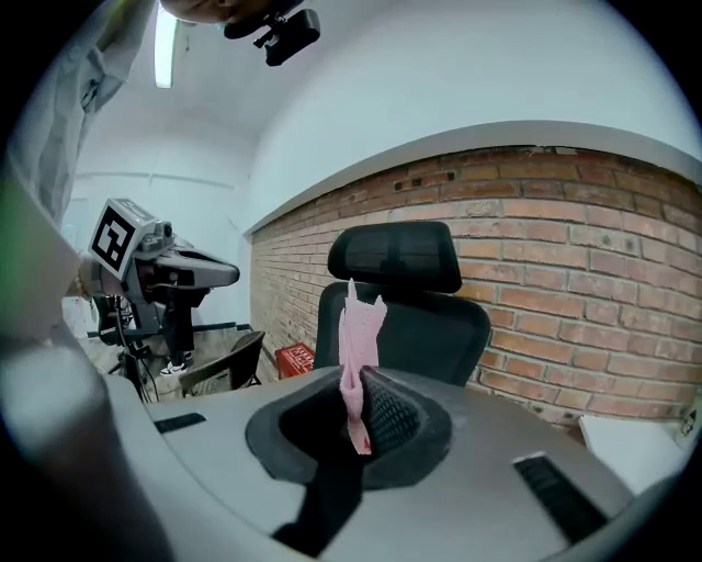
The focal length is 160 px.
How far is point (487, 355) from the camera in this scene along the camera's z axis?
40.0 cm

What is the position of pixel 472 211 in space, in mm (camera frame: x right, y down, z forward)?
(378, -218, 433)

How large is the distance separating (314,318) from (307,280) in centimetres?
26.2

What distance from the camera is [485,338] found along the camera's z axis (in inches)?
13.98

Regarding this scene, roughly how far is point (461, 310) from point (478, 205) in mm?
329

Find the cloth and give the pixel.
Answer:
(359,340)

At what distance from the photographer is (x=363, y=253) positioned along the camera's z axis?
19.11 inches

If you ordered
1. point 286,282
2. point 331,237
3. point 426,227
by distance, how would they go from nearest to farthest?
1. point 426,227
2. point 331,237
3. point 286,282

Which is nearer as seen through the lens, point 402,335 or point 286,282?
point 402,335

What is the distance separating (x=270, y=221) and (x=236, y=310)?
1.794m

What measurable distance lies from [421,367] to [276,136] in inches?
93.75

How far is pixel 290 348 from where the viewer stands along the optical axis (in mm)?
1012

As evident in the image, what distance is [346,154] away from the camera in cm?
63.1

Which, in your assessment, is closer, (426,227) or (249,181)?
(426,227)

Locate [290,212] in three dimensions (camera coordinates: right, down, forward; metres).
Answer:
(-0.548, -0.602, 1.354)

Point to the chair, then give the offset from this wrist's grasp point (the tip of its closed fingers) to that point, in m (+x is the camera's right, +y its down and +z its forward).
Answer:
(406, 303), offset (0.173, 0.018, 0.387)

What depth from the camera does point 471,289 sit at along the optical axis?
17.54 inches

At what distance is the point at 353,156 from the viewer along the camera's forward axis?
0.597 meters

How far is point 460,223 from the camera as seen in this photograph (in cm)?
46.3
